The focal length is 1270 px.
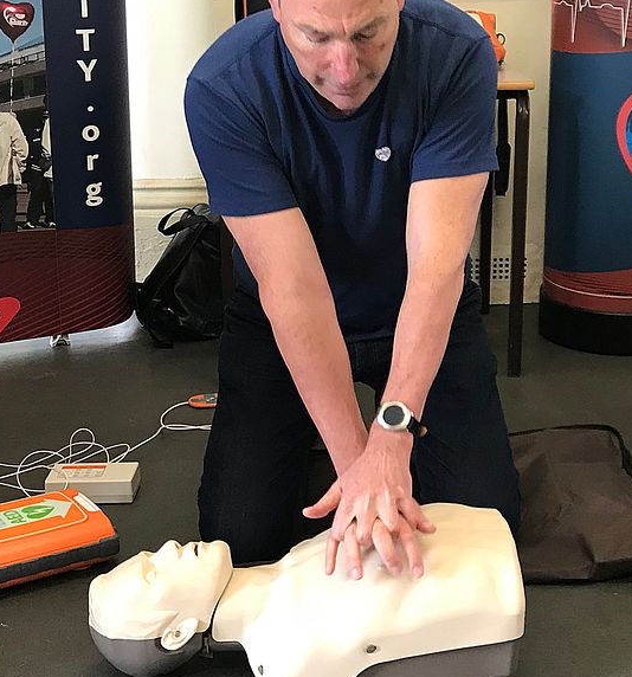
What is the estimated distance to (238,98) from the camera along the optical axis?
5.84ft

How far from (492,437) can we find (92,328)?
136cm

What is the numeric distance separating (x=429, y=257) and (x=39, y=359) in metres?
1.63

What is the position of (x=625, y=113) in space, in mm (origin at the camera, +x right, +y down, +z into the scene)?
(724, -528, 2956)

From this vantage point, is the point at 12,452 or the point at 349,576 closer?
the point at 349,576

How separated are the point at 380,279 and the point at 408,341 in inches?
11.5

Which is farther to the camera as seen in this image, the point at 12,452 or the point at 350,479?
the point at 12,452

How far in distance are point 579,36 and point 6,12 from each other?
1306 millimetres

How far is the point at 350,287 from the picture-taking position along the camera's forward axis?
2.02 m

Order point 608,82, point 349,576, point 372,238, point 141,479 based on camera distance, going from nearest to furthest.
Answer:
point 349,576 → point 372,238 → point 141,479 → point 608,82

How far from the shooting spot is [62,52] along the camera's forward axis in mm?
2882

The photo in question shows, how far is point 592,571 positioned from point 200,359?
137 cm

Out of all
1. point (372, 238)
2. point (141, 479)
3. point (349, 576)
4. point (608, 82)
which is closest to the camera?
point (349, 576)

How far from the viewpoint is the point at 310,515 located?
165 centimetres

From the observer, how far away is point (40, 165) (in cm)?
294

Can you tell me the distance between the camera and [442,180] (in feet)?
5.78

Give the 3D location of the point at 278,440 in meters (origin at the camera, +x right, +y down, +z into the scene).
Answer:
(-0.06, 0.17, 2.09)

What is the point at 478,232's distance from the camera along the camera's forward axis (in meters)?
3.47

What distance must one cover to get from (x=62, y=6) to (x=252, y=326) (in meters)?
1.12

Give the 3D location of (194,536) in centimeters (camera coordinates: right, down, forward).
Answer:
(-21, 34, 222)

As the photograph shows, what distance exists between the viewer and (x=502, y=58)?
10.3 ft

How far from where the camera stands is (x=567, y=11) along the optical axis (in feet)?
9.77

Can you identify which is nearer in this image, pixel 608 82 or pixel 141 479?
pixel 141 479
